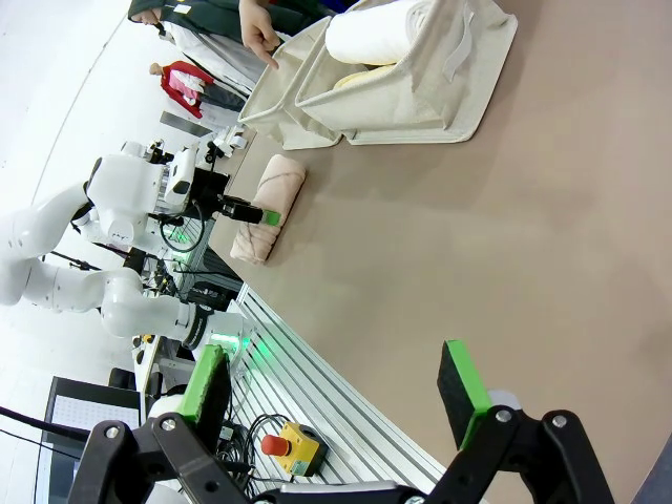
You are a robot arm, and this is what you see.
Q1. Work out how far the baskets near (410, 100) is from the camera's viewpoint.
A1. Estimated at 37.3 centimeters.

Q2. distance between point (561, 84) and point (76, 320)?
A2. Estimated: 469.2 centimeters.

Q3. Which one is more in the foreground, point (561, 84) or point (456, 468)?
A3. point (456, 468)

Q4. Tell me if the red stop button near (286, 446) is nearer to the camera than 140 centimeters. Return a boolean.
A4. True

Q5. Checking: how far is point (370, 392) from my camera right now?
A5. It's 39.7 centimeters away.

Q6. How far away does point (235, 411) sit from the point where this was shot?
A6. It's roughly 95.5 centimeters from the lens.

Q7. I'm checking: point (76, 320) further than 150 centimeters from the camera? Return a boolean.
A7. True

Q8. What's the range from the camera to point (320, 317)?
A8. It's about 52.2 centimeters away.

